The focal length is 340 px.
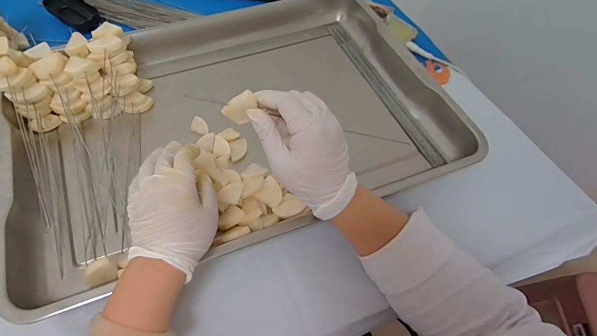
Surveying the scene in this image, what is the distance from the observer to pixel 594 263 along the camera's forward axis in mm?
1342

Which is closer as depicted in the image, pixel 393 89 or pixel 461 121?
pixel 461 121

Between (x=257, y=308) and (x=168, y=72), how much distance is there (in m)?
0.392

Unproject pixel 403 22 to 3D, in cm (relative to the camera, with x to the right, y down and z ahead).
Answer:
(18.6, -26.3, 66.1)

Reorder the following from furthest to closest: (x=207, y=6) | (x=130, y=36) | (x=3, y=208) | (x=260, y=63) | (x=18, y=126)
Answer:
(x=207, y=6) > (x=260, y=63) > (x=130, y=36) > (x=18, y=126) > (x=3, y=208)

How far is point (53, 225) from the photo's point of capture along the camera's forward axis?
0.380m

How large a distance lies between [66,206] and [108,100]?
0.165 meters

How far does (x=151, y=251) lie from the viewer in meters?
0.282

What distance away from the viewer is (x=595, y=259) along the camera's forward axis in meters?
1.335

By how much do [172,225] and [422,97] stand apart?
405 millimetres

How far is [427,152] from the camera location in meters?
0.513

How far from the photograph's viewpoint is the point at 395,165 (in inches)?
20.04

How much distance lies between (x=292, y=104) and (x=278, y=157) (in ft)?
0.169

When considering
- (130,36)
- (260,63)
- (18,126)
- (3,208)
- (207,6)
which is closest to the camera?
(3,208)

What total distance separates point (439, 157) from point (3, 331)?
565 millimetres

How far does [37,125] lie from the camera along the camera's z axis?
43.7 centimetres

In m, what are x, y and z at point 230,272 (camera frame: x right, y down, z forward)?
(-0.078, 0.118, 0.378)

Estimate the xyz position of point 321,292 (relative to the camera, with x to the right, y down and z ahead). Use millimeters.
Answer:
(23, 141, 386)

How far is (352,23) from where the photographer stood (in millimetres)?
633

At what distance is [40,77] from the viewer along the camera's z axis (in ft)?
1.386

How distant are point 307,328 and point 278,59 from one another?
42.5 cm

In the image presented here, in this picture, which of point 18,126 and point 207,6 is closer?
point 18,126

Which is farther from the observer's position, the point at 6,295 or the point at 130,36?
the point at 130,36
